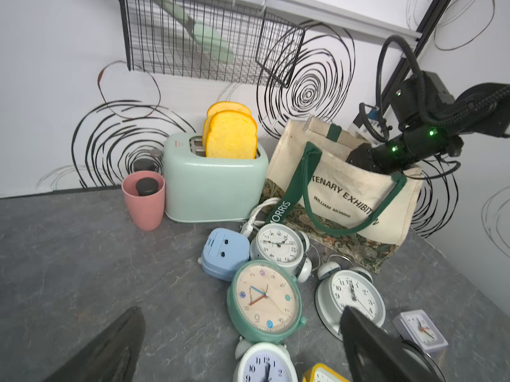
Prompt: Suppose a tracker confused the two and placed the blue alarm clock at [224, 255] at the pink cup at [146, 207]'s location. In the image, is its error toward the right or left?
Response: left

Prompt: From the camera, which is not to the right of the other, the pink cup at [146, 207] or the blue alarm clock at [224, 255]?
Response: the pink cup

